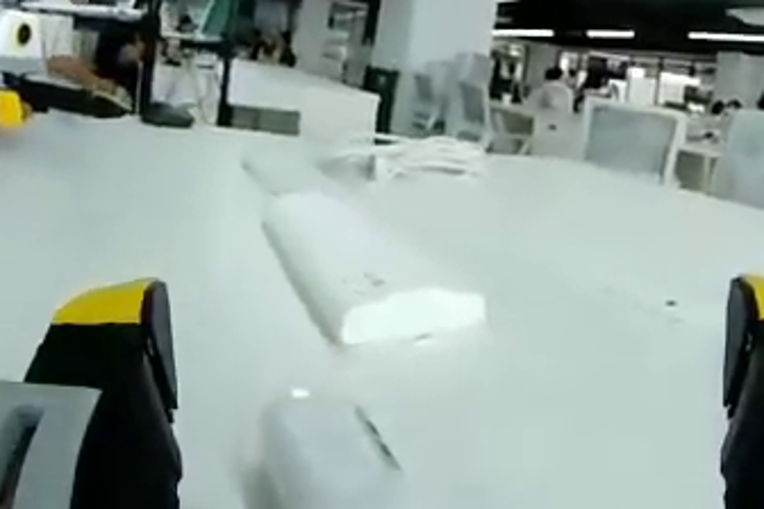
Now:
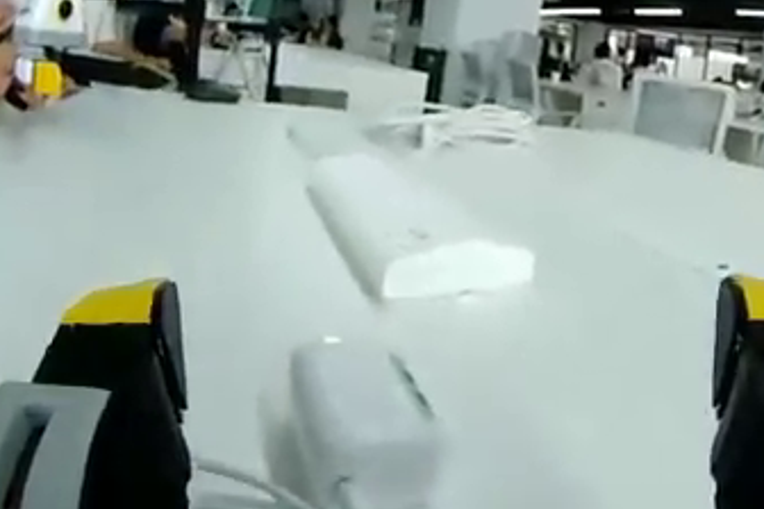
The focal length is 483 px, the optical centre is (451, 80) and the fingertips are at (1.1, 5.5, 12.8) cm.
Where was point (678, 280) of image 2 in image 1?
[630, 320]
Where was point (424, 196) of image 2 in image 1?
[378, 236]
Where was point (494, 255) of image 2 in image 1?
[449, 302]
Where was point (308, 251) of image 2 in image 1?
[267, 292]
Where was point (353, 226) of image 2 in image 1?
[310, 269]
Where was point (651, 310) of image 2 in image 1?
[602, 350]
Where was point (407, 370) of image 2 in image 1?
[371, 422]
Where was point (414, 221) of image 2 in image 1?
[370, 266]
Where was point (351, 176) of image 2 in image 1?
[307, 215]
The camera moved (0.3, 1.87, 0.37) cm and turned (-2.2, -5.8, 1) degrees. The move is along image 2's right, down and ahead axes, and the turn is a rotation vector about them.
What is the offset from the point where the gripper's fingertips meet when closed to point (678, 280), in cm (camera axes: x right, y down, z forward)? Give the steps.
In image 1: (630, 320)
Lens distortion: too large to triangulate
Estimated depth ≈ 29.7 cm
Right of the camera ≈ 16.3 cm
Down from the camera ≈ 14.4 cm
Offset = (right, down, depth) − fingertips = (16.3, 14.4, 29.7) − (1.1, 5.5, 12.8) = (15.2, 8.9, 16.9) cm
Between the fingers? no
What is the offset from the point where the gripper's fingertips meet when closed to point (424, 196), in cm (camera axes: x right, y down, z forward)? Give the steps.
In image 1: (378, 236)
Lens distortion: too large to triangulate
Estimated depth ≈ 33.6 cm
Right of the camera ≈ -1.9 cm
Down from the camera ≈ 8.3 cm
Offset = (right, down, depth) − fingertips = (-1.9, 8.3, 33.6) − (1.1, 5.5, 12.8) = (-3.0, 2.8, 20.8) cm
Between the fingers? no
